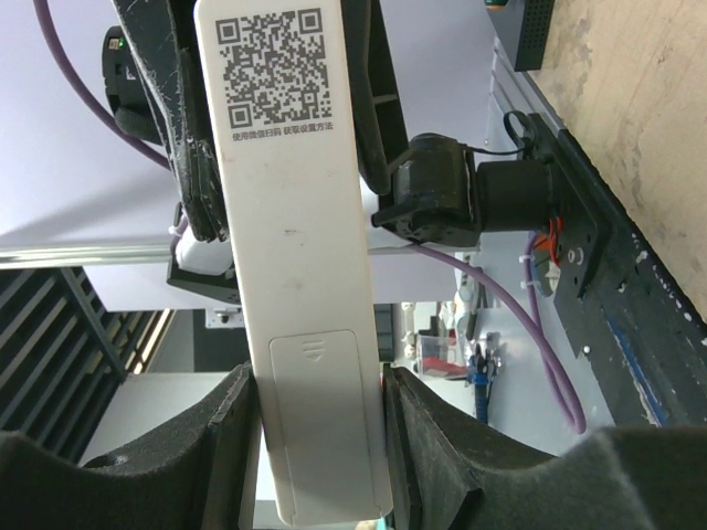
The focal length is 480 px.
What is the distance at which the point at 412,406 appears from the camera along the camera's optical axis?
0.10 meters

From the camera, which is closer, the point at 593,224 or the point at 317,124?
the point at 317,124

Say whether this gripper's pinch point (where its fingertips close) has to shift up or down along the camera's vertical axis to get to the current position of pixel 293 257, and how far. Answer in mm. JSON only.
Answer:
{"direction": "up", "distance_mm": 30}

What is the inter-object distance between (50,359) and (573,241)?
3.71 m

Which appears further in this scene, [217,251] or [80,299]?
[80,299]

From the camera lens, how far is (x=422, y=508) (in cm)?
9.5

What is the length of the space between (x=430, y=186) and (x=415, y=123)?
342 mm

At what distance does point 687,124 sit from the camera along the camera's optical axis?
25.0 cm

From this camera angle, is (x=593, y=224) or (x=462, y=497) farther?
(x=593, y=224)

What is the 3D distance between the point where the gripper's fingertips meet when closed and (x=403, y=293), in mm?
896

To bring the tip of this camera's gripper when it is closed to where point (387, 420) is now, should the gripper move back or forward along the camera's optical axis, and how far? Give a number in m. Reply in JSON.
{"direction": "back", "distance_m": 0.018}

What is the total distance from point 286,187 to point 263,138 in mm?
13

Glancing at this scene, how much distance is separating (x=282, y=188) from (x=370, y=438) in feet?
0.24

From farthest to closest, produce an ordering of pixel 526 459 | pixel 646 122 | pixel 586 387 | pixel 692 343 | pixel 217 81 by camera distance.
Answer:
pixel 586 387
pixel 646 122
pixel 692 343
pixel 217 81
pixel 526 459

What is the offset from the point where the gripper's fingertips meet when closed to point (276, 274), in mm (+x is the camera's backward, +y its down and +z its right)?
(24, -26, -11)

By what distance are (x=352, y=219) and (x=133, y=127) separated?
20.6 cm

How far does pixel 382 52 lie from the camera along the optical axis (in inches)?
7.37

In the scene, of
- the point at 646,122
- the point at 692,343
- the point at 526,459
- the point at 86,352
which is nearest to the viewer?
the point at 526,459

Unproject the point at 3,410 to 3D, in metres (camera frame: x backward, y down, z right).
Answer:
(-2.858, 0.909, -2.189)

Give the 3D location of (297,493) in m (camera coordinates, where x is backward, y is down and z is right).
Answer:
(-0.133, 0.064, -0.016)

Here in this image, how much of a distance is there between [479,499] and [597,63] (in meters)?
0.37

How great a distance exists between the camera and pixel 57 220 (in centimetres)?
82.9

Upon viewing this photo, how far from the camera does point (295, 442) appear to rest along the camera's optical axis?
13.2 centimetres

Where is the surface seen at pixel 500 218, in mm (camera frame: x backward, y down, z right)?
(-411, -40, 124)

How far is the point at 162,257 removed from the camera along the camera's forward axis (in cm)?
86.7

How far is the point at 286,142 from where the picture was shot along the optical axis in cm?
11.8

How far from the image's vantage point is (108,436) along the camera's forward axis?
3501 mm
